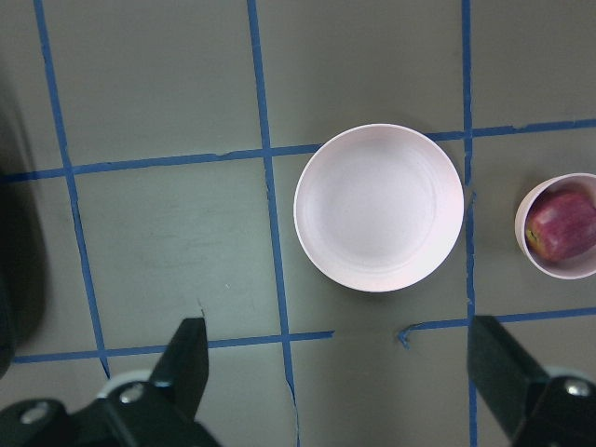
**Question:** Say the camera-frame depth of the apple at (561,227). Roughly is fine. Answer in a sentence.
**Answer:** The z-distance from the camera to the apple at (561,227) is 47 centimetres.

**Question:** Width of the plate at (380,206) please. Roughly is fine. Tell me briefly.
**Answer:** In reality, the plate at (380,206) is 20 centimetres wide.

